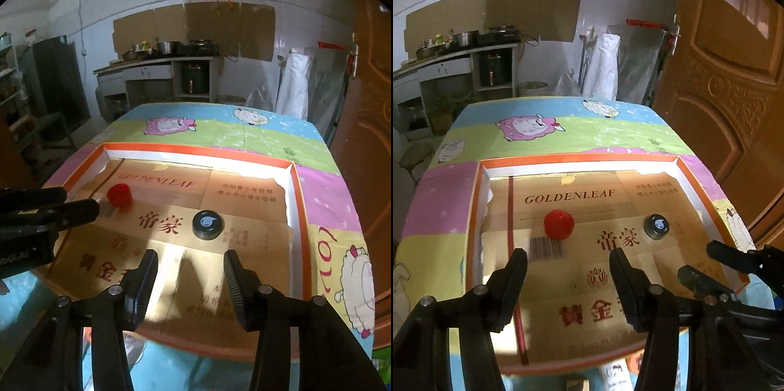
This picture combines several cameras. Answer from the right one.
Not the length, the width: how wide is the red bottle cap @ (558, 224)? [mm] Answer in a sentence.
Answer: The physical width of the red bottle cap @ (558, 224) comes out to 31 mm.
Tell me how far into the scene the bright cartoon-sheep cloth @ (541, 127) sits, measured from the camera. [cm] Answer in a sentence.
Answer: The bright cartoon-sheep cloth @ (541, 127) is at a depth of 34 cm.
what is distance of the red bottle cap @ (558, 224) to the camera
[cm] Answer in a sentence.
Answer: The z-distance from the camera to the red bottle cap @ (558, 224) is 19 cm.
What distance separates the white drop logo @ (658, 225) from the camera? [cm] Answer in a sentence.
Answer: The white drop logo @ (658, 225) is at a depth of 20 cm.
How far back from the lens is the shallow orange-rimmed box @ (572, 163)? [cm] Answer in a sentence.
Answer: Along the camera's viewing axis, the shallow orange-rimmed box @ (572, 163) is 25 cm out.
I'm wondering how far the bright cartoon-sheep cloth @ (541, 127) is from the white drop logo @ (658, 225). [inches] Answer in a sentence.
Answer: A string stretched from the white drop logo @ (658, 225) to the bright cartoon-sheep cloth @ (541, 127) would measure 11 in.
